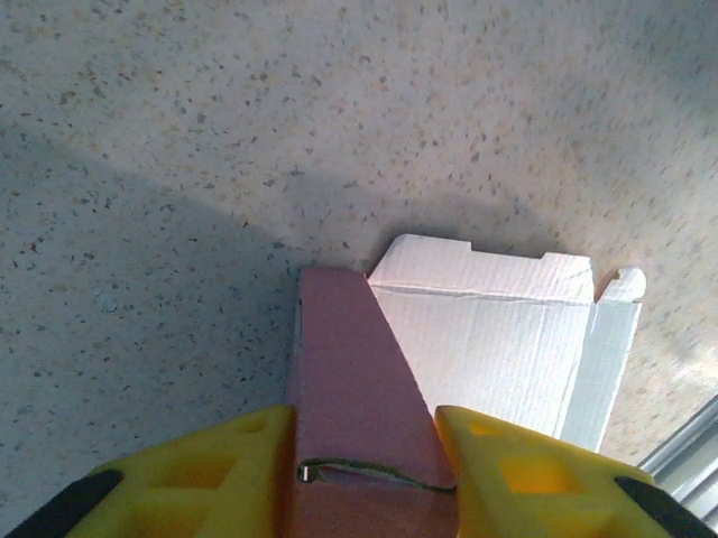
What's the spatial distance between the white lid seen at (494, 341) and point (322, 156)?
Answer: 12.7 centimetres
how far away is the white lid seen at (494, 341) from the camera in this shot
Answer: 22.5 centimetres
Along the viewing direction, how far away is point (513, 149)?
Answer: 20.3 centimetres
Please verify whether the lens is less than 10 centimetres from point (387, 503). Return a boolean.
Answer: true
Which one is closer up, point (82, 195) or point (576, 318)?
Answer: point (82, 195)
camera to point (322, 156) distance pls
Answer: 18.2 centimetres
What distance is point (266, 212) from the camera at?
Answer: 18.2 centimetres
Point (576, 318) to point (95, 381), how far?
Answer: 23.5 centimetres
